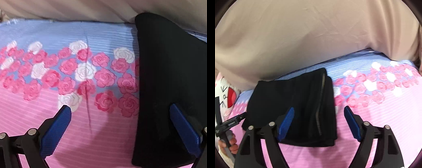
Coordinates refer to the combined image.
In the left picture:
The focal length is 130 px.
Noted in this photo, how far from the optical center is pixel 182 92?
11.6 cm

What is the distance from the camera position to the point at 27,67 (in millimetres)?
213

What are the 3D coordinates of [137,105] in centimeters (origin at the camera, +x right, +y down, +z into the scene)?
(4.7, 3.0, 16.8)

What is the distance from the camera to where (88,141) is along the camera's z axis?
144 mm

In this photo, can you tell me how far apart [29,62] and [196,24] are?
0.348 metres

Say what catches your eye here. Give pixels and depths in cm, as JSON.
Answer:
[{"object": "bed sheet", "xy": [19, 119], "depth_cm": 15.8}]

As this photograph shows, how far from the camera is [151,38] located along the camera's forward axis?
16.7 centimetres

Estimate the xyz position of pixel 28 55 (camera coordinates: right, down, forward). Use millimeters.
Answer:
(-165, -55, 230)

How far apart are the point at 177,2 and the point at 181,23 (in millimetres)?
61

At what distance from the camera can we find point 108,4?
20.7 cm

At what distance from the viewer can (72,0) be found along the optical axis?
8.32 inches

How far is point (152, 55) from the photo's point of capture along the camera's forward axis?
0.155 m

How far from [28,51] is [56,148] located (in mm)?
210

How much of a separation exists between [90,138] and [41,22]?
0.323 metres

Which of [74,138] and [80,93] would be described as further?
[80,93]

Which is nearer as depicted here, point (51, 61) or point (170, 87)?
point (170, 87)

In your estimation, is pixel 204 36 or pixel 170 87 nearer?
pixel 170 87

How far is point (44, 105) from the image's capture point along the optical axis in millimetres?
172
